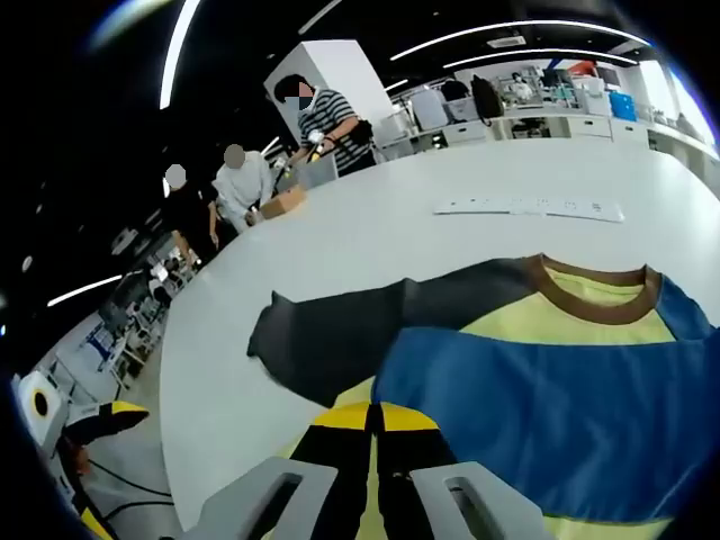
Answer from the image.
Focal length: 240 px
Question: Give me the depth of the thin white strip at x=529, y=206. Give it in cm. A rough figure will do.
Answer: 26 cm

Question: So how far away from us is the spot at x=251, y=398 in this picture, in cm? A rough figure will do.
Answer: 21 cm

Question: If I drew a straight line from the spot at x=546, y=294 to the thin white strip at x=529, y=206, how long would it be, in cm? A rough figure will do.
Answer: 17 cm

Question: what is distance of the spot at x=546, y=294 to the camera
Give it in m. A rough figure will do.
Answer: 0.15 m

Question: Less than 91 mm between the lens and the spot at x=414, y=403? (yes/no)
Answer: no

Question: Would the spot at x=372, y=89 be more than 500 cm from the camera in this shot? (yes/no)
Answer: no

